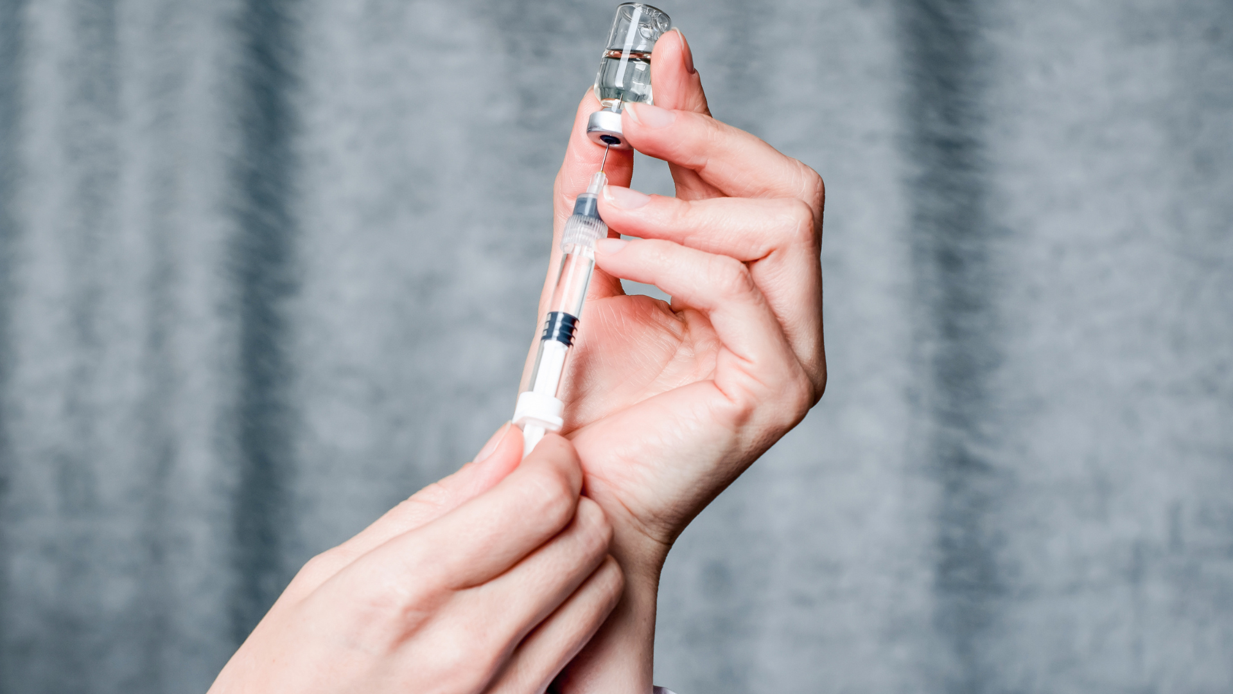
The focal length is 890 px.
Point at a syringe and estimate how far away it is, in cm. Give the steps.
Pixel: (561, 315)
Opposite edges: (524, 456), (605, 147)
Size in the image = sqrt((605 - 524)**2 + (456 - 147)**2) = 319 px
Physical size ~ 9.7 cm
Distance = focal length * physical size / size in the image = 890 * 9.7 / 319 = 27.1 cm
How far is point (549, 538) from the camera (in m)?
0.229
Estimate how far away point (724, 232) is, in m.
0.271
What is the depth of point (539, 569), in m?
0.224
